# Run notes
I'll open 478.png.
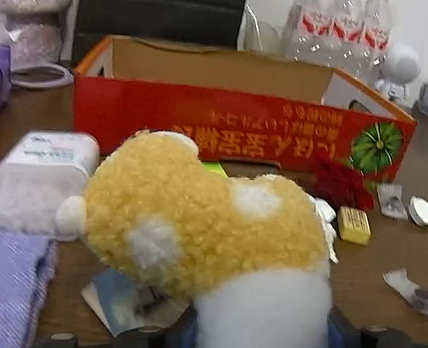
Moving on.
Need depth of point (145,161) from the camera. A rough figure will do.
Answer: about 0.14 m
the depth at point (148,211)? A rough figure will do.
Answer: about 0.13 m
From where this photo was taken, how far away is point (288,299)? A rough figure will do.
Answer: about 0.12 m
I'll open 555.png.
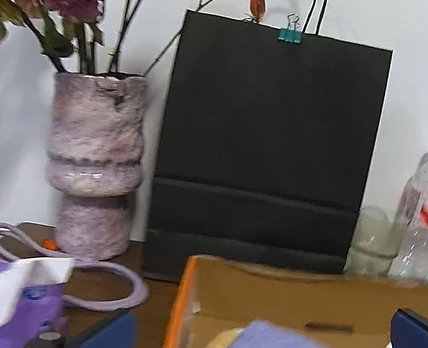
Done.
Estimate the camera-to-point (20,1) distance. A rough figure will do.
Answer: about 0.43 m
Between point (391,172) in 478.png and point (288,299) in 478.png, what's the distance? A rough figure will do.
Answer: about 0.32 m
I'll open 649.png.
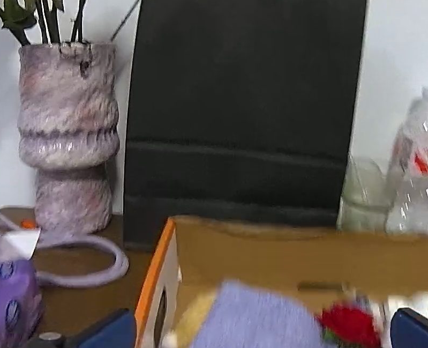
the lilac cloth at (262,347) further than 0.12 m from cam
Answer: yep
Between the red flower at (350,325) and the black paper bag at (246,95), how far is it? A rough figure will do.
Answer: about 0.27 m
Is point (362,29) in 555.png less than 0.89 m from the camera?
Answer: yep
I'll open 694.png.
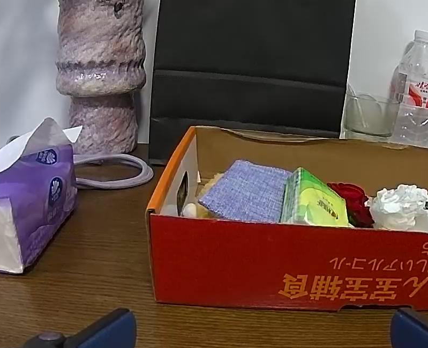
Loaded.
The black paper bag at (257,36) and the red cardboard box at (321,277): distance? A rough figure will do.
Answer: about 0.35 m
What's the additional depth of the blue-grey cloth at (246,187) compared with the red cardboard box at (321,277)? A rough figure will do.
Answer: about 0.05 m
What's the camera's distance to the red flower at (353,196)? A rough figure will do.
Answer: about 0.33 m
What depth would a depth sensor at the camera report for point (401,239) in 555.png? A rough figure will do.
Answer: about 0.55 m
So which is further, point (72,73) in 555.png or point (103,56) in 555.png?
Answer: point (103,56) in 555.png
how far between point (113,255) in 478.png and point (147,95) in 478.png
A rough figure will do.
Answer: about 0.21 m
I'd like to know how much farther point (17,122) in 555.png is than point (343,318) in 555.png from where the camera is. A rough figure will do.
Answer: about 0.19 m
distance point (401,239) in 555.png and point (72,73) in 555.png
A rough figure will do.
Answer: about 0.51 m
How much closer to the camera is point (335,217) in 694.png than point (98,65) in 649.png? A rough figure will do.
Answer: 0.17 m
